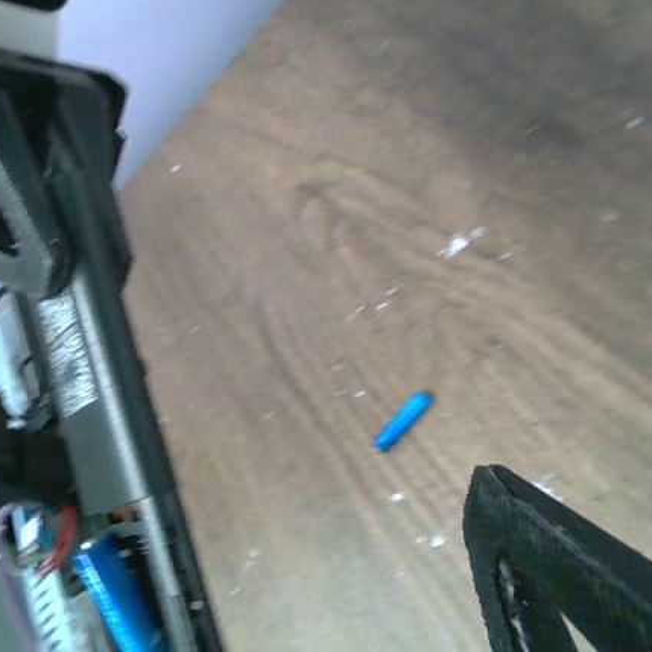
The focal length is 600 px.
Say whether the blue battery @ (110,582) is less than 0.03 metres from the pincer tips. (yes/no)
no
